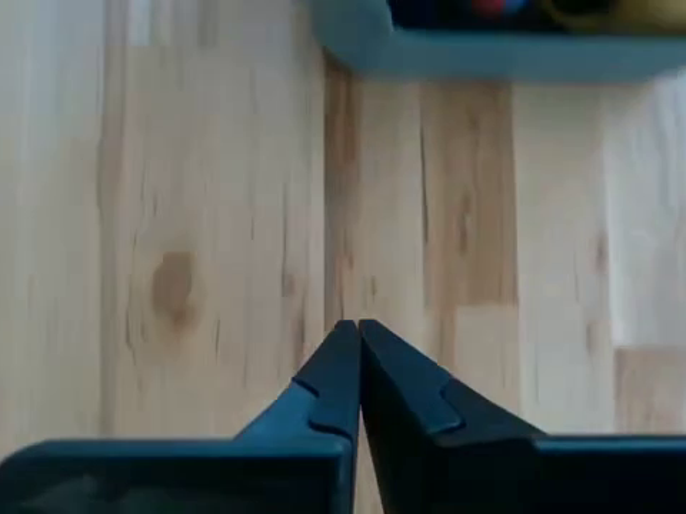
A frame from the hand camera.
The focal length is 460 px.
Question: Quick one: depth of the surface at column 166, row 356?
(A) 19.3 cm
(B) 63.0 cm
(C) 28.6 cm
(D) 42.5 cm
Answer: A

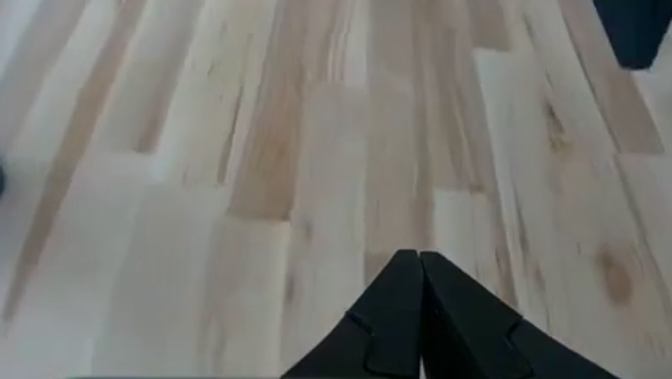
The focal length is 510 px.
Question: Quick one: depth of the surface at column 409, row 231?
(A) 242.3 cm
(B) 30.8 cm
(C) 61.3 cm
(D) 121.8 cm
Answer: B

